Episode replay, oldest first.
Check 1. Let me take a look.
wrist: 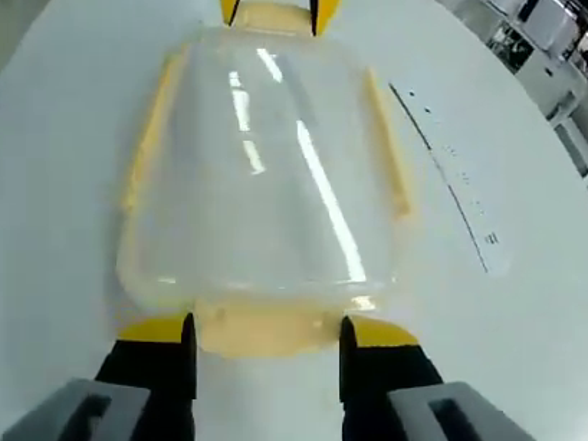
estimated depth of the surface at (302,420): 7.5 inches.
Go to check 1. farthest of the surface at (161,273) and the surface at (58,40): The surface at (58,40).
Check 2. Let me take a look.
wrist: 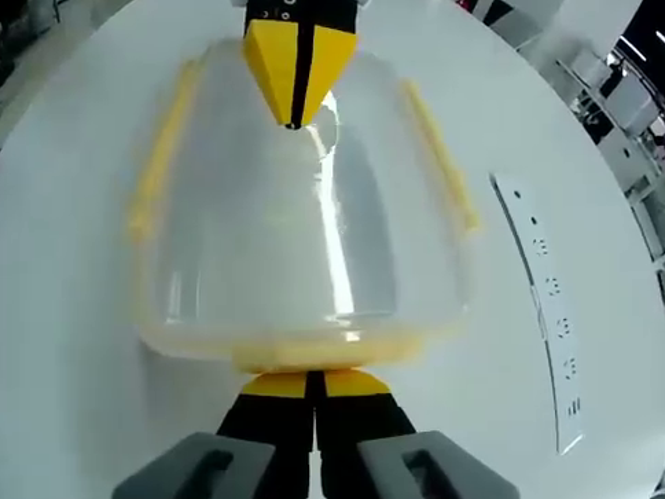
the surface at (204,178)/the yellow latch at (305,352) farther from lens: The surface at (204,178).
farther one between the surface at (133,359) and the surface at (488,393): The surface at (488,393).
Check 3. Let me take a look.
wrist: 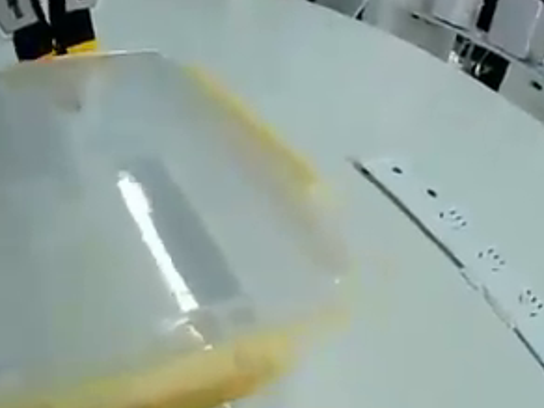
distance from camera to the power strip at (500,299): 8.8 inches.
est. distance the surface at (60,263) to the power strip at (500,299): 10.5 inches.
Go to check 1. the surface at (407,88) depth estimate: 16.2 inches.
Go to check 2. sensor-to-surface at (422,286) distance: 7.8 inches.
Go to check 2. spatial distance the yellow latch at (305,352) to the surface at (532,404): 8.6 inches.
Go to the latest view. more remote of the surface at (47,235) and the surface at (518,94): The surface at (518,94).
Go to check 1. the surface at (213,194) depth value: 8.0 inches.
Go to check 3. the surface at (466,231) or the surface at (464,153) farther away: The surface at (464,153).
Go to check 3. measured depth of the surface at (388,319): 7.7 inches.
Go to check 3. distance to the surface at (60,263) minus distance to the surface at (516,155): -10.5 inches.
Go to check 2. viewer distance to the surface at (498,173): 11.0 inches.
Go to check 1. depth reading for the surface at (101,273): 7.7 inches.
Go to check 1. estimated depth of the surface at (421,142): 14.1 inches.
